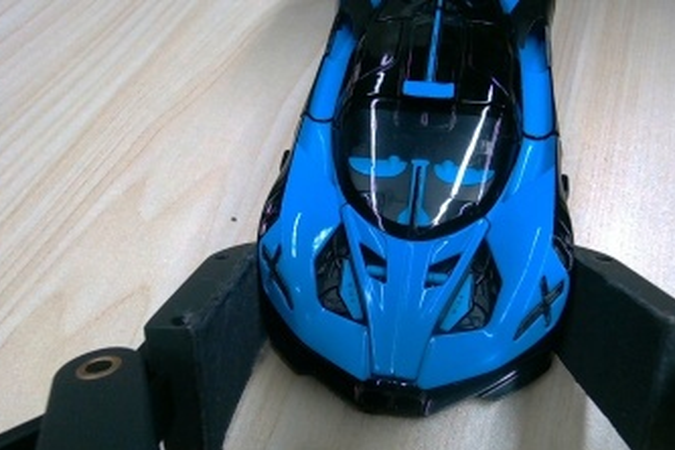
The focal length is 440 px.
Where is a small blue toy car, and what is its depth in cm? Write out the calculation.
Location: (416, 246)
Endpoints: (264, 207), (566, 207)
Apparent size = 566 − 264 = 302 px
True size ≈ 5.9 cm
Depth = focal length × true size ÷ apparent size = 440 × 5.9 ÷ 302 = 8.6 cm
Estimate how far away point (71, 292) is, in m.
0.117
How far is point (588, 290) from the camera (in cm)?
7.8
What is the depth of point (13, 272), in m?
0.121
